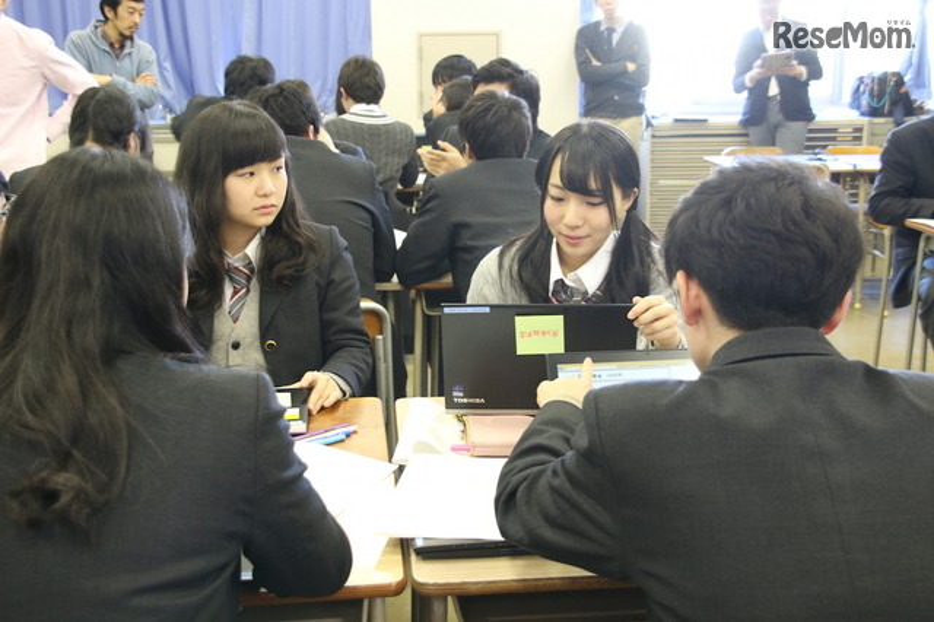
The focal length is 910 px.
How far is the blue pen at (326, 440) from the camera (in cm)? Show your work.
Opposite edges: (305, 441), (346, 434)
Physical size parallel to the image plane ~ 8.1 cm
Size in pixels = sqrt((346 - 305)**2 + (441 - 434)**2) = 42 px
Distance = focal length * physical size / size in pixels = 910 * 8.1 / 42 = 175.5 cm
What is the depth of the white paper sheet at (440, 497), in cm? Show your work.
Opposite edges: (379, 502), (494, 505)
Physical size parallel to the image plane ~ 18.9 cm
Size in pixels = sqrt((494 - 379)**2 + (505 - 502)**2) = 115 px
Distance = focal length * physical size / size in pixels = 910 * 18.9 / 115 = 149.6 cm
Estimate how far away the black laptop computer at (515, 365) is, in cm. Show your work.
Opposite edges: (440, 347), (636, 347)
Physical size parallel to the image plane ~ 37.2 cm
Size in pixels = 636 - 440 = 196 px
Distance = focal length * physical size / size in pixels = 910 * 37.2 / 196 = 172.7 cm
